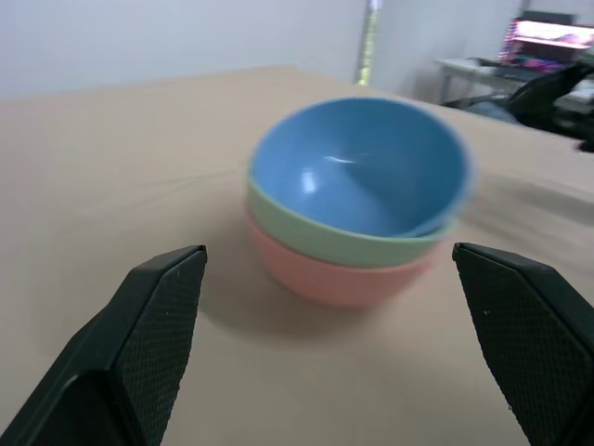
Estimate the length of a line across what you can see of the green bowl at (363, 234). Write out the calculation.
Real size ≈ 10.4 cm
Edge pixels: (250, 209), (429, 250)
Apparent size = √((429 - 250)² + (250 - 209)²) = 184 px
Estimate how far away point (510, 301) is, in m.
0.08
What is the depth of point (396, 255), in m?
0.19
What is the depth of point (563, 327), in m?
0.06
